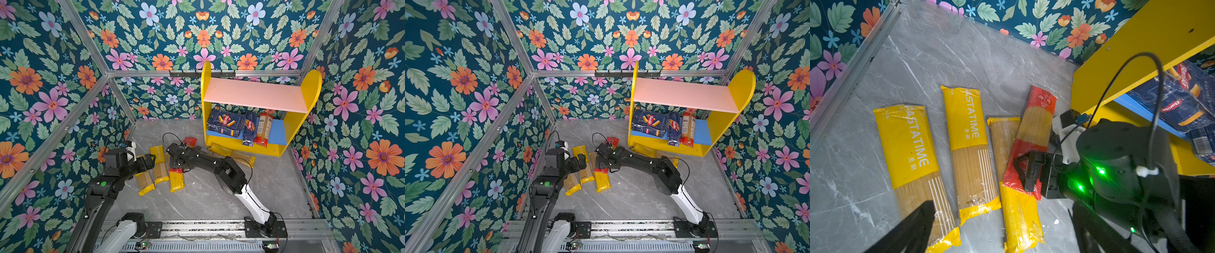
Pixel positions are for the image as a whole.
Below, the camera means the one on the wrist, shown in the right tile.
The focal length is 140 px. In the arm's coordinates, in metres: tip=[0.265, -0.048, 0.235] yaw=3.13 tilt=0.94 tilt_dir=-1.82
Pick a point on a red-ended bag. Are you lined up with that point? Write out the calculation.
Red-ended bag: pixel (1035, 122)
Going straight down, the gripper lands at: (970, 203)
Offset right in the image ≈ 0.145 m
Offset up in the image ≈ 0.169 m
Image right, in the arm's axes = (cos(yaw), sin(yaw)) = (cos(3.13), sin(3.13)) = (-1.000, 0.012)
Image up, in the arm's axes = (-sin(yaw), cos(yaw)) = (-0.012, -1.000)
Move = offset right * image right + offset up * image up = 0.145 * (-1.000, 0.012) + 0.169 * (-0.012, -1.000) = (-0.147, -0.167) m
Target = tip + move = (0.265, -0.048) + (-0.147, -0.167) = (0.118, -0.215) m
Distance to move = sqrt((-0.147)^2 + (-0.167)^2) = 0.222 m
Lined up (within 0.02 m)? 0.222 >= 0.02, so no
